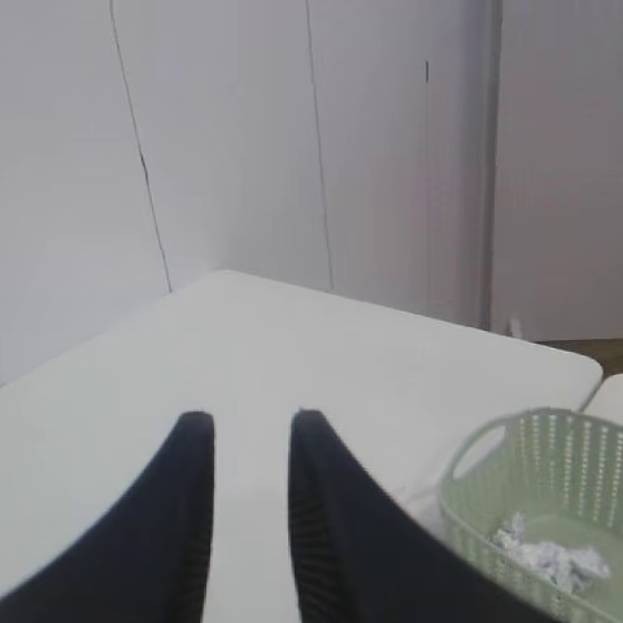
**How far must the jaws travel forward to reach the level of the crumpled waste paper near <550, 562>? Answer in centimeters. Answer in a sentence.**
The fingertips would draw level with the crumpled waste paper near <550, 562> after a forward move of 21.9 centimeters.

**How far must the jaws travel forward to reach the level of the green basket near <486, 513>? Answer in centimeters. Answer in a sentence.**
The fingertips would draw level with the green basket near <486, 513> after a forward move of 28.4 centimeters.

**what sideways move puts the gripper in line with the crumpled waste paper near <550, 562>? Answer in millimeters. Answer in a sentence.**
Relative to the jaws, the side-to-side position of the crumpled waste paper near <550, 562> is 193 millimeters right.

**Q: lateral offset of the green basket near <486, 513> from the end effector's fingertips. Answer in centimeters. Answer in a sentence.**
Measured sideways from the fingers, the position of the green basket near <486, 513> is 17.7 centimeters right.

